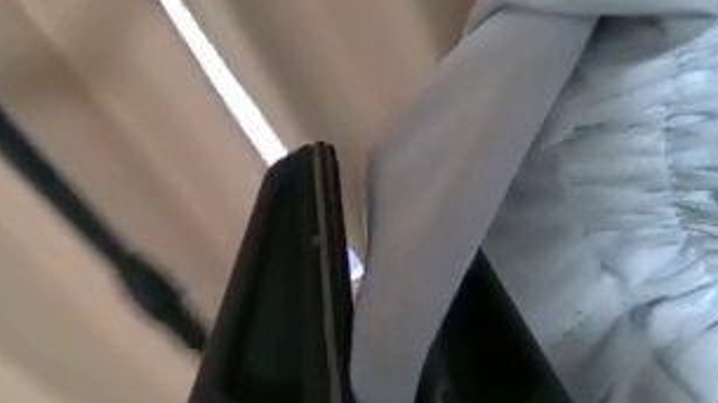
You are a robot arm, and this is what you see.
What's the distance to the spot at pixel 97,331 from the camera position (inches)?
Estimated at 33.6 in.

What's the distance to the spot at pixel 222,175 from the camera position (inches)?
Estimated at 30.7 in.

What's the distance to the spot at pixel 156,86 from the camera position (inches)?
Estimated at 26.9 in.

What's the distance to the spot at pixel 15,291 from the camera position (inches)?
Estimated at 30.3 in.

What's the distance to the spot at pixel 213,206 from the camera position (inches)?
Estimated at 31.4 in.

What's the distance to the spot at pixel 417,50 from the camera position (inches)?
Estimated at 31.5 in.

